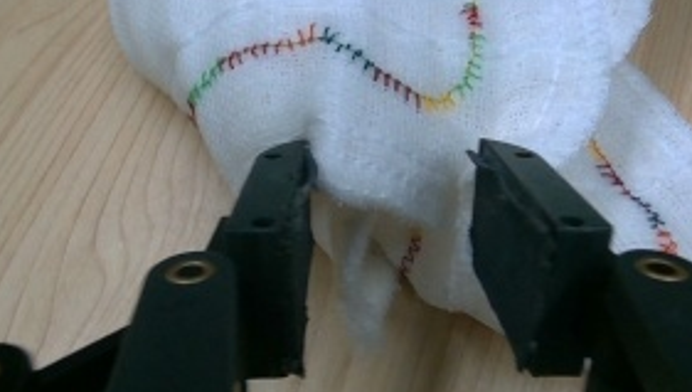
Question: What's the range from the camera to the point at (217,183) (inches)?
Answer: 5.9 in

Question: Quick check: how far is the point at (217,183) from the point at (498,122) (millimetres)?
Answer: 78 mm

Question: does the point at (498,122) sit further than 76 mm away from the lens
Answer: Yes

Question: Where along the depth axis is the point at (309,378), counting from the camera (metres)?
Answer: 0.123 m

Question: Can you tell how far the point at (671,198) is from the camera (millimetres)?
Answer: 121 mm

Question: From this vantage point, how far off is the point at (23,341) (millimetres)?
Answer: 134 mm

